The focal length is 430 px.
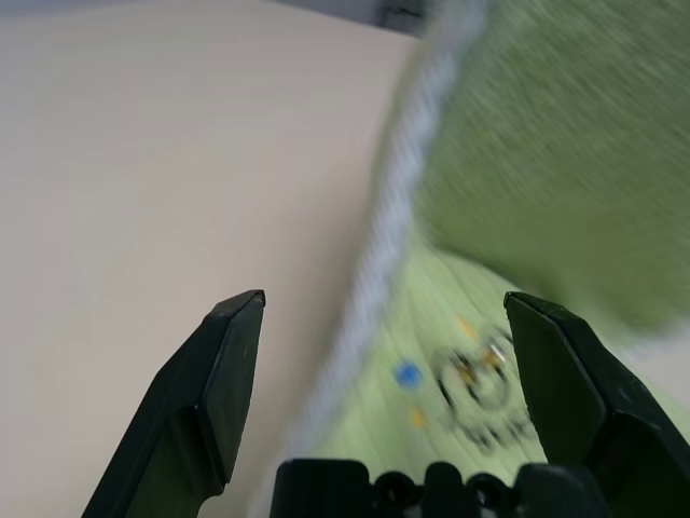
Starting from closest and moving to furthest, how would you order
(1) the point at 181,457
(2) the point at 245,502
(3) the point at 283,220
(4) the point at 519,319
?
(1) the point at 181,457 < (4) the point at 519,319 < (2) the point at 245,502 < (3) the point at 283,220

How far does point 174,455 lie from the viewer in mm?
73

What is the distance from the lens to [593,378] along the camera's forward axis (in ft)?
0.252

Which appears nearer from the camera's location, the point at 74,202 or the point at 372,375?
the point at 372,375

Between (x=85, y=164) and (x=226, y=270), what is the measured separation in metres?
0.201

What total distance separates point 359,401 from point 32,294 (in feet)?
0.692

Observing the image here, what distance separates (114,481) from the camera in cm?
6.1

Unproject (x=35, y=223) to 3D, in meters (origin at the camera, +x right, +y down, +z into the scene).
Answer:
(-0.227, -0.029, 0.310)

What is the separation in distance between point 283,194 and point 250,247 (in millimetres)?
72

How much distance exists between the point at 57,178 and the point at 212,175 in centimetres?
12.9

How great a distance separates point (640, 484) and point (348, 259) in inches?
9.25

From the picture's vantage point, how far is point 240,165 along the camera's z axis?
0.386 m

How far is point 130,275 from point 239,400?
21.0 centimetres

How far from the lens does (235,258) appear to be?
0.956 ft

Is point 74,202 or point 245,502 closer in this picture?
point 245,502

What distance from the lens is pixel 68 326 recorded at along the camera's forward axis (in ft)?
0.790

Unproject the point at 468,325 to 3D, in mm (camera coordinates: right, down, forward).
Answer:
(65, 33, 223)

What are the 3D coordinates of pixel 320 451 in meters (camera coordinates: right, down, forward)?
(-0.011, 0.084, 0.190)

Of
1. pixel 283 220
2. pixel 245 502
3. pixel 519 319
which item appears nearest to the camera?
pixel 519 319

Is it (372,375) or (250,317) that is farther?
(372,375)

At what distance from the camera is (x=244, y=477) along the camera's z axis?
0.603ft

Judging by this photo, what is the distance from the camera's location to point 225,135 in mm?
428

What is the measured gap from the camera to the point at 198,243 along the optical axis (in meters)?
0.301
